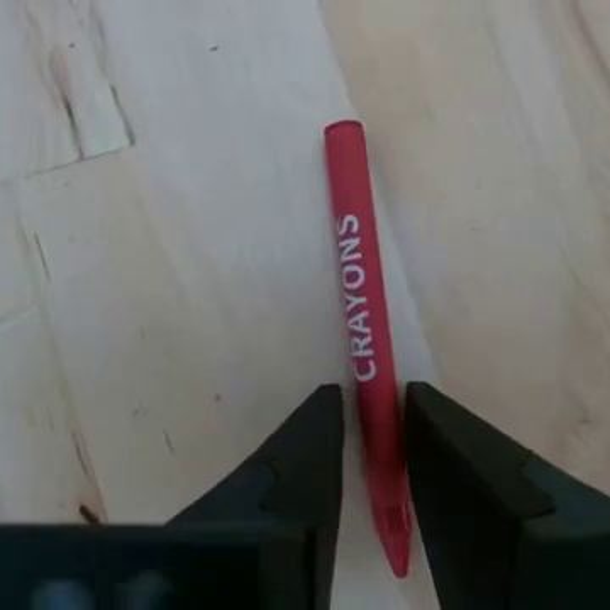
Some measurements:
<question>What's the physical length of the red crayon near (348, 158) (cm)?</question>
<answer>7.8cm</answer>
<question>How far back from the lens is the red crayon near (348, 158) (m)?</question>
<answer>0.088m</answer>
